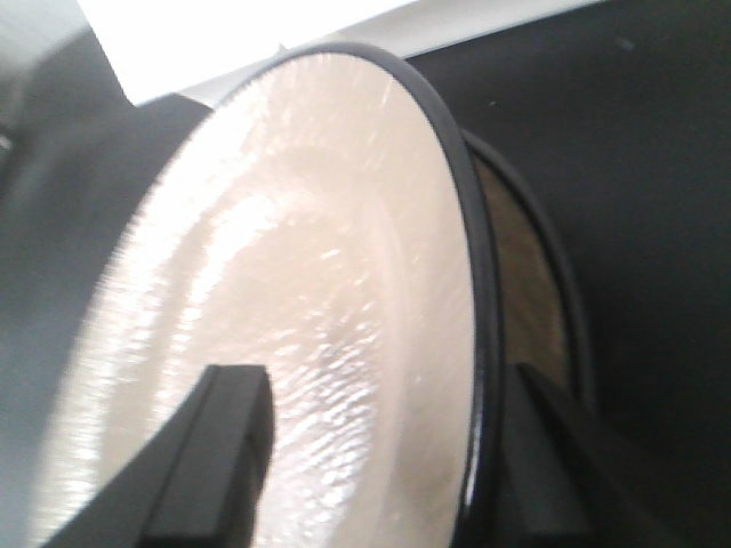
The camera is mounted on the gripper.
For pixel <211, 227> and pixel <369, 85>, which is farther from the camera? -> pixel <211, 227>
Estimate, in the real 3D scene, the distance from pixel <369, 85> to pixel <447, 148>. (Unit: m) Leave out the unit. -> 0.043
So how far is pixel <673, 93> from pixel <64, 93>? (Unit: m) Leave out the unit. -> 0.713
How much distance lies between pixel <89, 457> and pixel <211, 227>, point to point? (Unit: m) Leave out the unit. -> 0.103
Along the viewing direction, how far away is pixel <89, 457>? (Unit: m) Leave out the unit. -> 0.226
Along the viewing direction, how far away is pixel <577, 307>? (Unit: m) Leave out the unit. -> 0.155
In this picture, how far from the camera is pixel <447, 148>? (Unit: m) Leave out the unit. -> 0.121
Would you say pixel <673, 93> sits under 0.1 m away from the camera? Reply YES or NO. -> NO
